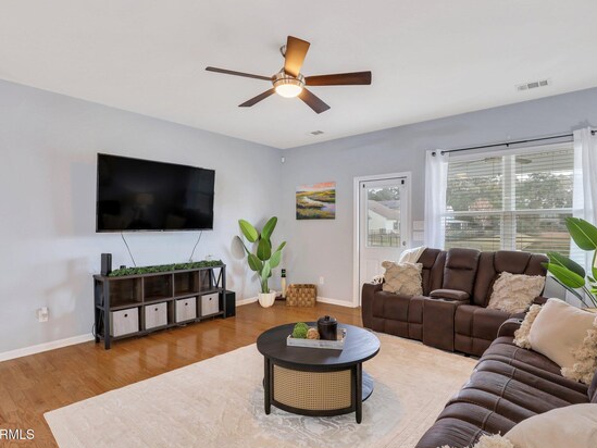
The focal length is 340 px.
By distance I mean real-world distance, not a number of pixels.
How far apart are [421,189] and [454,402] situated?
340 centimetres

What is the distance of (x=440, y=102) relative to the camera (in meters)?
3.87

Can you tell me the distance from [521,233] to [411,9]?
9.73 ft

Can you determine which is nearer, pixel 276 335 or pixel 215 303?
pixel 276 335

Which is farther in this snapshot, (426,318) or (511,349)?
(426,318)

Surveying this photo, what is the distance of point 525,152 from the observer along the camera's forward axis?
389 centimetres

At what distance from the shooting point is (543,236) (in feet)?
12.5

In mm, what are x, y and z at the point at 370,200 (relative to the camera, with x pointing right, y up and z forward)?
(1101, 360, 5251)

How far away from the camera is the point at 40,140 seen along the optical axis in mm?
3477

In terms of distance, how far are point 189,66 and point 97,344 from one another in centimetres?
304

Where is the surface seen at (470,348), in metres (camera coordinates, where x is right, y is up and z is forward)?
(1.65, -1.19, 3.29)

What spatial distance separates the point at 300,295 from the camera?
5.47 m

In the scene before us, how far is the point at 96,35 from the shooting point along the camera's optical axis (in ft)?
8.08

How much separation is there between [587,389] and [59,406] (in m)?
3.26

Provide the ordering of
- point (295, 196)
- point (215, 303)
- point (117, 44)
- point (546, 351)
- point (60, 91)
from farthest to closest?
point (295, 196), point (215, 303), point (60, 91), point (117, 44), point (546, 351)

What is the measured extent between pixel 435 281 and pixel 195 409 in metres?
2.89

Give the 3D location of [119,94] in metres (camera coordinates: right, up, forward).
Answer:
(-1.89, 1.37, 3.57)

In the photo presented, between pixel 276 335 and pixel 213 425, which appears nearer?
pixel 213 425

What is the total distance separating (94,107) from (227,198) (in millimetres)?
2121

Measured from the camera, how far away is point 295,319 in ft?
15.3

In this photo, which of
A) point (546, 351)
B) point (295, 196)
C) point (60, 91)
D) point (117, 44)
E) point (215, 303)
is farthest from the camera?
point (295, 196)

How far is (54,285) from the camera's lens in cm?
358

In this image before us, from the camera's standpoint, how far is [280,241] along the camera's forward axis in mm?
6178
